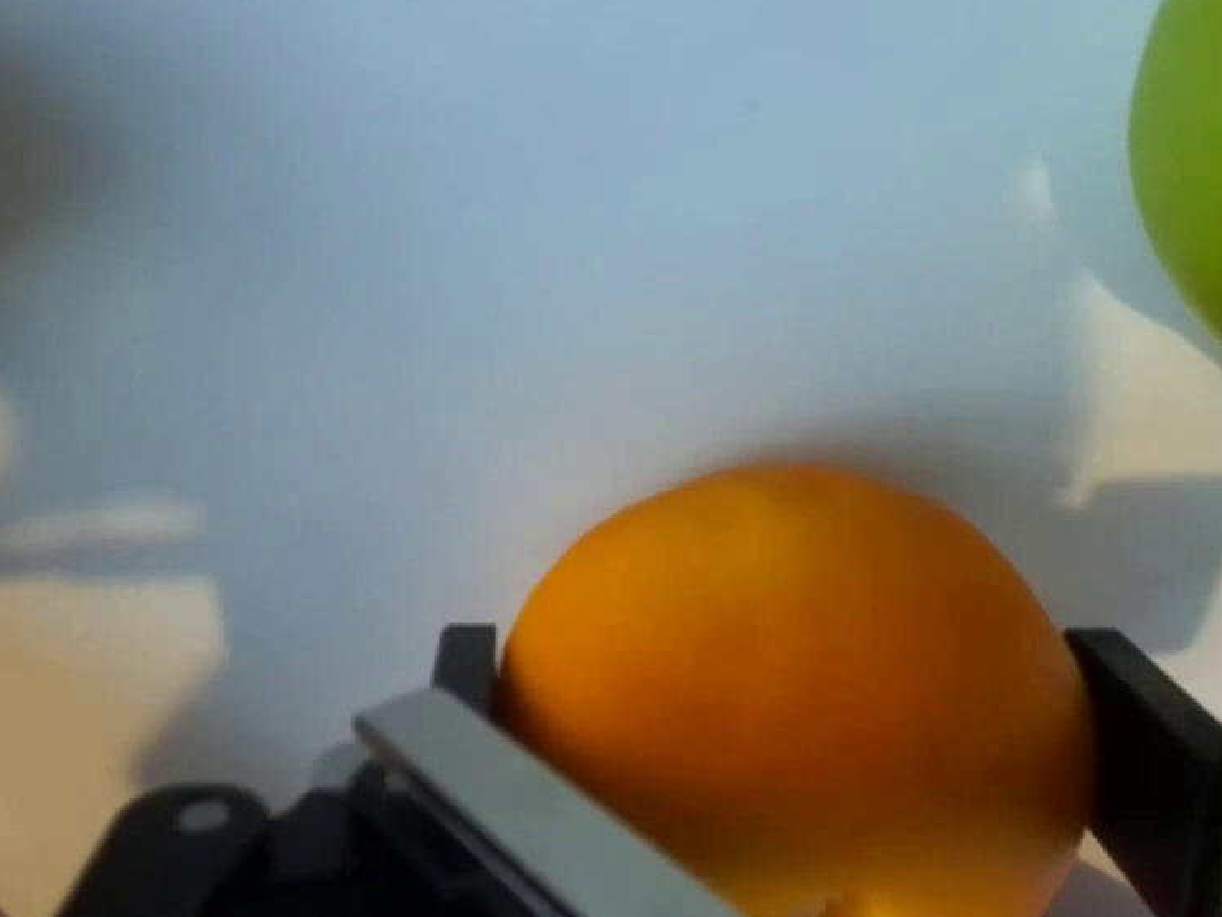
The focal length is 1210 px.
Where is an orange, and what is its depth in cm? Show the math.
Pixel: (789, 677)
Opposite edges: (601, 523), (1062, 876)
Apparent span = √((1062 − 601)² + (876 − 523)²) = 581 px
True span ≈ 6.7 cm
Depth = focal length × true span / apparent span = 1210 × 6.7 / 581 = 14.0 cm
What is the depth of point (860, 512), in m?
0.145
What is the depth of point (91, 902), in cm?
9.6
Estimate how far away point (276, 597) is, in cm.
17.9
